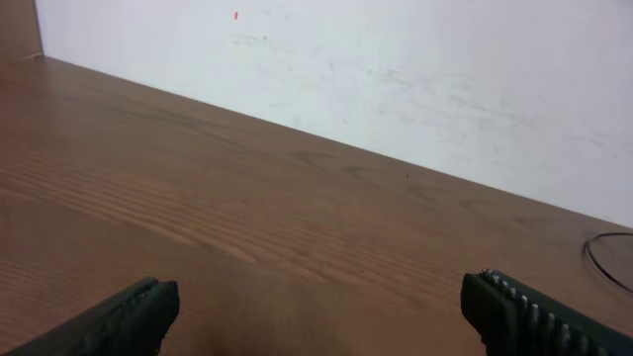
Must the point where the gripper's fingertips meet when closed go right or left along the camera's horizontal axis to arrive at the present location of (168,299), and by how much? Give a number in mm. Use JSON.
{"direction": "left", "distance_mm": 44}

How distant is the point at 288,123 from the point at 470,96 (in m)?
0.332

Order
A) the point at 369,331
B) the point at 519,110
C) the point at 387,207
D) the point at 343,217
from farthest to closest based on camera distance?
the point at 519,110, the point at 387,207, the point at 343,217, the point at 369,331

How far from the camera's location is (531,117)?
1.881 feet

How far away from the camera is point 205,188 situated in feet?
1.295

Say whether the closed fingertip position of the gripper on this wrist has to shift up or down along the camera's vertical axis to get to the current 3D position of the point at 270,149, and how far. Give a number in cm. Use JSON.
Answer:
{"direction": "up", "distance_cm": 8.0}

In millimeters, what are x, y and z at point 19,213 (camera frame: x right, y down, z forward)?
(-275, 32, 292)

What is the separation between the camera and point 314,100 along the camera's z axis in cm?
59.0

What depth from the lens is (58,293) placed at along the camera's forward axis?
0.240 m

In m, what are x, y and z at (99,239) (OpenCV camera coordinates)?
(-0.201, 0.056, 0.291)

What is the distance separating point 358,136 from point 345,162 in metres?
0.087

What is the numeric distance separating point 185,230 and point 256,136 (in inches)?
10.09

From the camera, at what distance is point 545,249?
48.6 cm

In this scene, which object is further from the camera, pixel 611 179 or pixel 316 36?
pixel 611 179

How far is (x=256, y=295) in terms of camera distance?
0.938 feet

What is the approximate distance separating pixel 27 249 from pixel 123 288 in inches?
3.51

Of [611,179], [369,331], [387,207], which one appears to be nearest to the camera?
[369,331]

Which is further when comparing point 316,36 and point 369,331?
point 316,36

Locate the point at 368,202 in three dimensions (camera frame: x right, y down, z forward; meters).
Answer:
(0.071, 0.034, 0.466)

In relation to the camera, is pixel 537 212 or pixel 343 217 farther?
pixel 537 212

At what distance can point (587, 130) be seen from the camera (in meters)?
0.577

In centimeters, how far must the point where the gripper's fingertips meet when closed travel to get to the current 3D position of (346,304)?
22.6

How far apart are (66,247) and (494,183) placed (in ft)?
2.226

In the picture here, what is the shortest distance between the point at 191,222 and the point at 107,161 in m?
0.147

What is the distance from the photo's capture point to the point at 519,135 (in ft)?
1.938

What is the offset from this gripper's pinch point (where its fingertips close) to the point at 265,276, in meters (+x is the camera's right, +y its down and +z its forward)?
(-0.050, 0.059, 0.210)

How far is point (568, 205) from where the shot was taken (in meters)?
0.651
